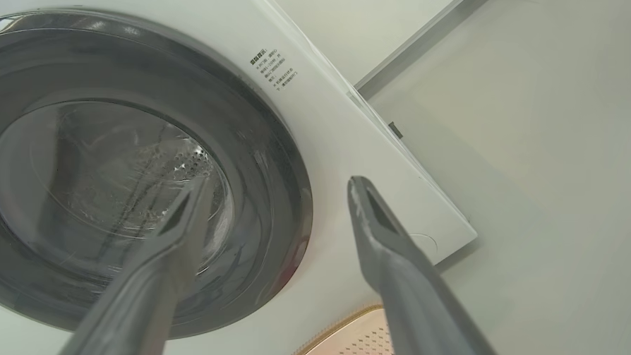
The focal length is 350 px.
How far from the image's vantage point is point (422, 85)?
1.00 metres

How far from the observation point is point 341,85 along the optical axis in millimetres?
404

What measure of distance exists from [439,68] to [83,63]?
0.89m

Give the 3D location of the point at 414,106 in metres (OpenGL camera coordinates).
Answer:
(0.265, 0.191, -0.956)

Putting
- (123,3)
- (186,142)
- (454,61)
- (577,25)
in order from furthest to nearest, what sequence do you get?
(454,61) → (577,25) → (186,142) → (123,3)

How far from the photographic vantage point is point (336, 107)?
1.342ft

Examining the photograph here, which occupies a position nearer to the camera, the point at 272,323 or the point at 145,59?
the point at 145,59

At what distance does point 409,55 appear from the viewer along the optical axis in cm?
112.2

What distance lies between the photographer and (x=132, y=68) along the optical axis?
0.33 metres

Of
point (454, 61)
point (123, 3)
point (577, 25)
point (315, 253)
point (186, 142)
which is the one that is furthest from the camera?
point (454, 61)

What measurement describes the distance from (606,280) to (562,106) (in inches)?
13.00

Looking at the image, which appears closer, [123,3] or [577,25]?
[123,3]

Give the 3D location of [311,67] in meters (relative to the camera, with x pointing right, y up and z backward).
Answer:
(-0.005, 0.120, -0.381)

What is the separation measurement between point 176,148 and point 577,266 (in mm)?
547

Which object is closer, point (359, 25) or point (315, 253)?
point (315, 253)

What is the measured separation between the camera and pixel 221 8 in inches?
13.16

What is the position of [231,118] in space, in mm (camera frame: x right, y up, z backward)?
(-91, 65, -374)

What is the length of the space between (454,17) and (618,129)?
661mm

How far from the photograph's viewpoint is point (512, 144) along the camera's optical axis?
0.66m

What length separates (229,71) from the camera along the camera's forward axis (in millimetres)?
346

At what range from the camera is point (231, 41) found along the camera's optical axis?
0.35 meters

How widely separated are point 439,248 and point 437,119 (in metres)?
0.40

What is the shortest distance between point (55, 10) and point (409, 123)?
2.595ft
